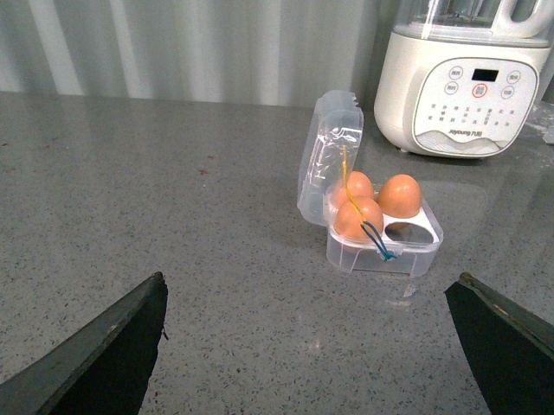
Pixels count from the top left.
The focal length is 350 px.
(1) Do you have the box in sight? Return a boolean.
Solution: True
(2) Is the point at (x=348, y=285) less than 500 mm away from where the picture was taken? Return a boolean.
Solution: True
